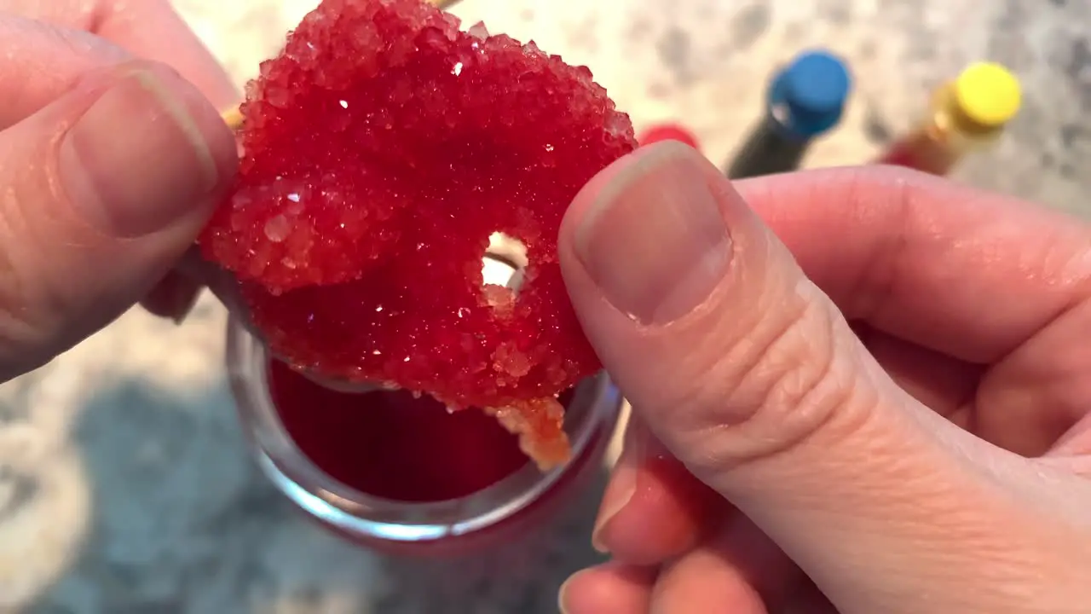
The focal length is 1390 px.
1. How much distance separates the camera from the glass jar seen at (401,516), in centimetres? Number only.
28.7
